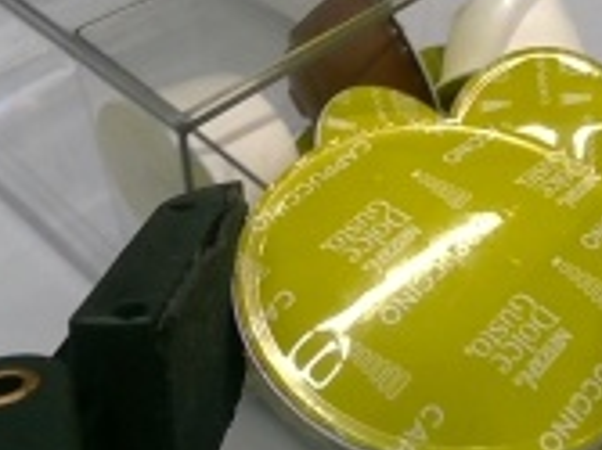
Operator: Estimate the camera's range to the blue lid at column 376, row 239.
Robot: blue lid not visible
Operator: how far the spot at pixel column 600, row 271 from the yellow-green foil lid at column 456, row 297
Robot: 0.7 in
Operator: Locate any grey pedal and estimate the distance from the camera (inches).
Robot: grey pedal not found
